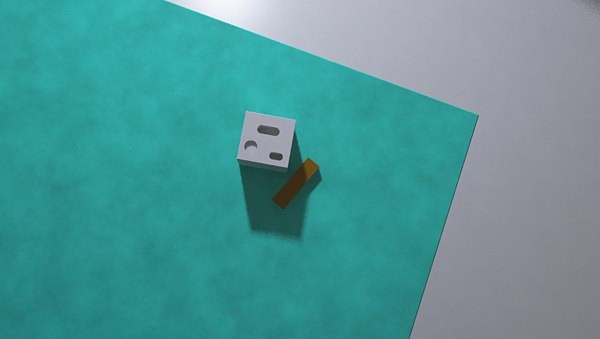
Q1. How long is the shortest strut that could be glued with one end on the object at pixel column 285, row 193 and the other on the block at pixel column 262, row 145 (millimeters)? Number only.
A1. 10

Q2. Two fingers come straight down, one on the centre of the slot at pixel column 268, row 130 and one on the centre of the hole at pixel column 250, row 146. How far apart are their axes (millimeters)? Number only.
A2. 34

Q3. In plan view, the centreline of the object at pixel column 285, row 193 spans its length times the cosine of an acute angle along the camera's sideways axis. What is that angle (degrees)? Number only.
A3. 50

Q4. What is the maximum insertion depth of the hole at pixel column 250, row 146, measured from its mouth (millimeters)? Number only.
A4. 4

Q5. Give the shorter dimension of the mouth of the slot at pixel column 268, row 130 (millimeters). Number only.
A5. 12

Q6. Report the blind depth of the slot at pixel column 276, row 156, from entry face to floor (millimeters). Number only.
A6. 13

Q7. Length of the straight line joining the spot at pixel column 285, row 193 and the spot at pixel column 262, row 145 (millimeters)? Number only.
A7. 83

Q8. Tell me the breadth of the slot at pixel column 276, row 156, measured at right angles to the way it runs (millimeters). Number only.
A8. 11

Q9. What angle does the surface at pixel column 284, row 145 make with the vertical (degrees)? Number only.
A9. 90

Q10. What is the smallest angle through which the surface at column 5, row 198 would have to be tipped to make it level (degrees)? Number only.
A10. 0

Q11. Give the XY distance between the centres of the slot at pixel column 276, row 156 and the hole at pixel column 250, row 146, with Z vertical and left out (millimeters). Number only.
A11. 38

